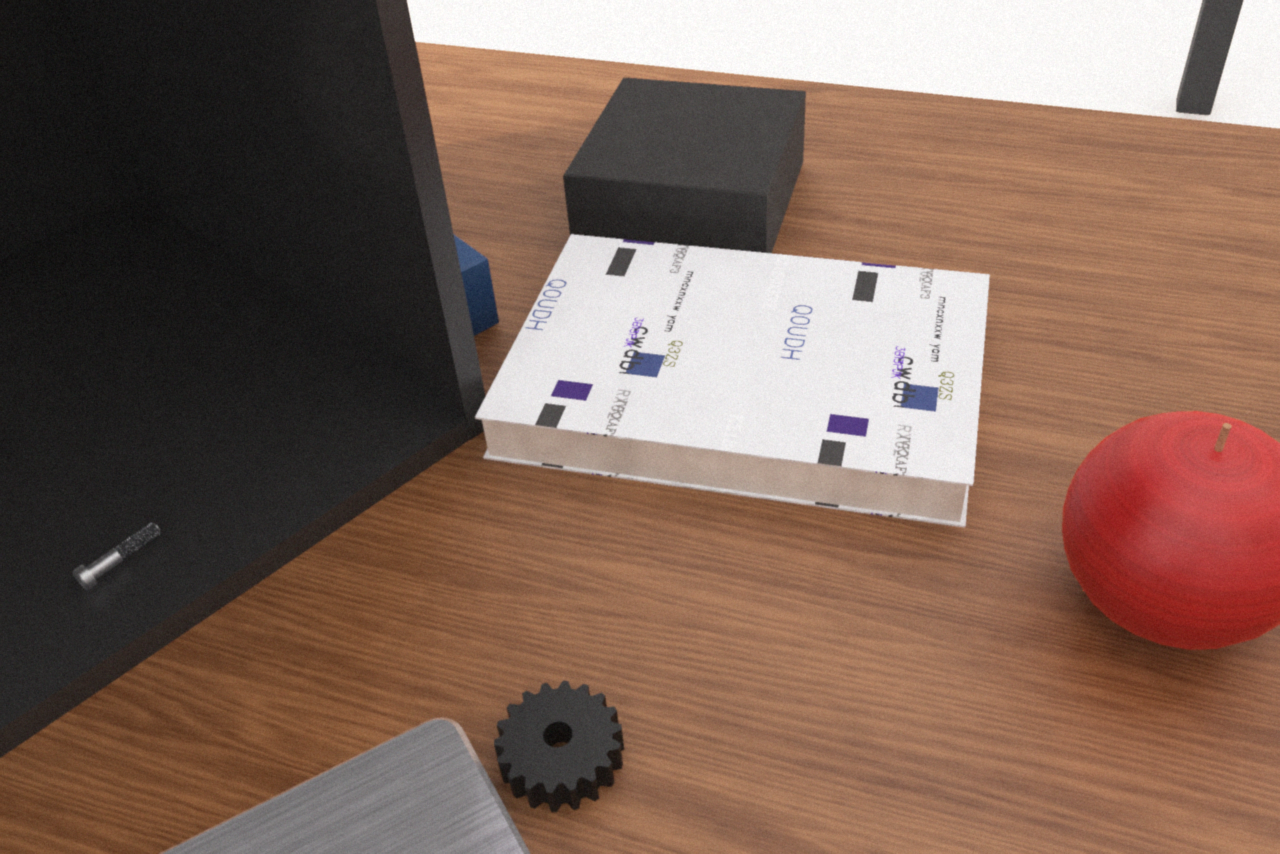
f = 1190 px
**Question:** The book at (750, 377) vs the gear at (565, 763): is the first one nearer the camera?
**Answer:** no

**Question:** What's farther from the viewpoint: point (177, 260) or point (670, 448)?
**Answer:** point (177, 260)

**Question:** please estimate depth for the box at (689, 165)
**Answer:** 58.0 cm

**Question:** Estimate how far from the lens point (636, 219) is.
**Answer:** 58.7 cm

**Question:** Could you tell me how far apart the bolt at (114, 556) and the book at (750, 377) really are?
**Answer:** 25.7 cm

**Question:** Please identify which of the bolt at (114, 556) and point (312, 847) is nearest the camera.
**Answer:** point (312, 847)

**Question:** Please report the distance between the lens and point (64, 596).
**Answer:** 44.2 cm

